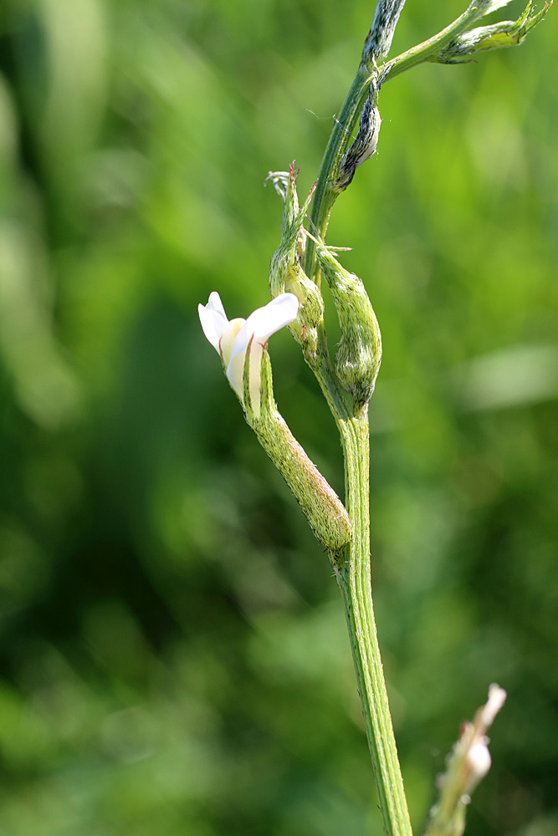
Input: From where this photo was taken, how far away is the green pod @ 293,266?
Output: 10.0cm.
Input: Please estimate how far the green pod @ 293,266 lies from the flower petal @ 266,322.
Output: 0.7cm.
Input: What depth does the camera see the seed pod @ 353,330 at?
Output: 10.1cm.
